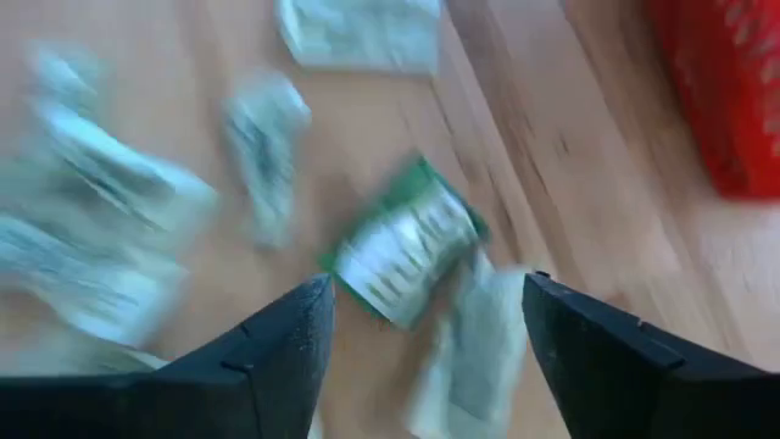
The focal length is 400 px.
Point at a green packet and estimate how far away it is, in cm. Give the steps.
Pixel: (402, 257)
Opposite edges: (358, 299), (454, 190)
Span in pixels = sqrt((454 - 358)^2 + (299 - 190)^2) = 145 px
Actual span: about 4.7 cm
Distance from the camera = focal length * actual span / span in pixels = 400 * 4.7 / 145 = 13.0 cm
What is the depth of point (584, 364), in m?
0.078
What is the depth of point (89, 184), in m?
0.120
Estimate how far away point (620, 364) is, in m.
0.067
